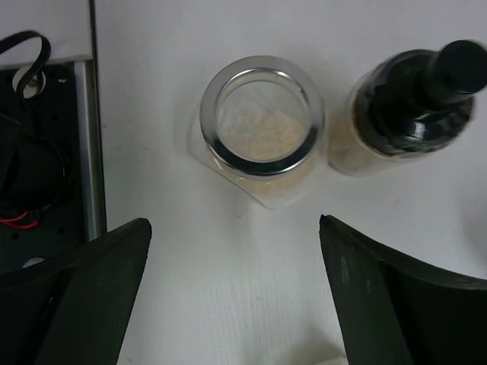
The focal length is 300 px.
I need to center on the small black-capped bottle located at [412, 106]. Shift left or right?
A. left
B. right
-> B
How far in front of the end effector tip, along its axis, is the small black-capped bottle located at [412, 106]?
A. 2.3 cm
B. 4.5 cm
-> B
